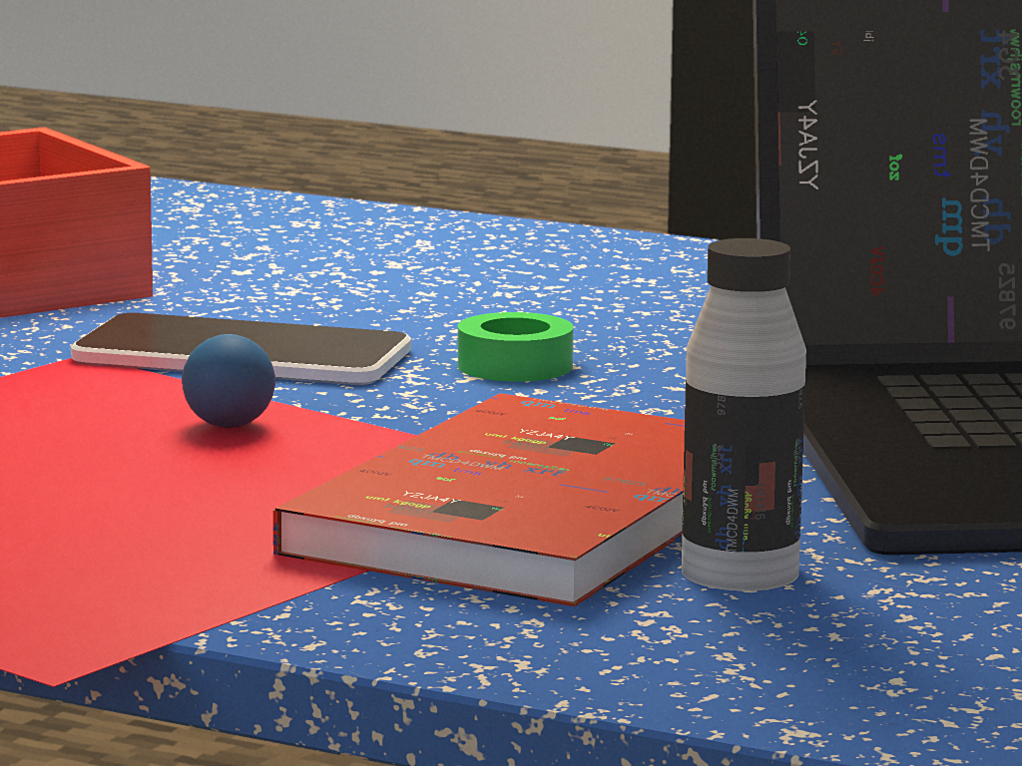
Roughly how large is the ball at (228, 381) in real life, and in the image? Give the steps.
Physical span ~ 3.9 cm
Endpoints: (228, 334), (228, 427)
Apparent span = 427 - 334 = 93 px
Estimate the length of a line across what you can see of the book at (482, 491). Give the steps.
Physical span ~ 13.2 cm
Endpoints: (346, 472), (681, 520)
Apparent span = sqrt((681 - 346)**2 + (520 - 472)**2) = 338 px
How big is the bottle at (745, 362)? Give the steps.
Physical span ~ 12.9 cm
Endpoints: (740, 590), (749, 239)
Apparent span = sqrt((749 - 740)**2 + (590 - 239)**2) = 351 px
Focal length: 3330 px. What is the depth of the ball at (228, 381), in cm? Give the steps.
Distance from the camera = focal length * physical span / apparent span = 3330 * 3.9 / 93 = 139.6 cm
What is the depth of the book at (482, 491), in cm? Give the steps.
Distance from the camera = focal length * physical span / apparent span = 3330 * 13.2 / 338 = 130.0 cm
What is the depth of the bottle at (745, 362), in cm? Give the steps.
Distance from the camera = focal length * physical span / apparent span = 3330 * 12.9 / 351 = 122.4 cm
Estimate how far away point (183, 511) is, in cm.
131.0
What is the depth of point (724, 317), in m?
1.204
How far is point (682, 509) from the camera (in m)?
1.285
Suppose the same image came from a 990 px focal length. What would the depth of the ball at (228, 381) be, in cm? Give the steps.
Distance from the camera = focal length * physical span / apparent span = 990 * 3.9 / 93 = 41.5 cm
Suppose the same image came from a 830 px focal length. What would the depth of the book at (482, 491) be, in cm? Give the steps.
Distance from the camera = focal length * physical span / apparent span = 830 * 13.2 / 338 = 32.4 cm
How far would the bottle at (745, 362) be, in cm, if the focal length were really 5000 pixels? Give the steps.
Distance from the camera = focal length * physical span / apparent span = 5000 * 12.9 / 351 = 183.8 cm
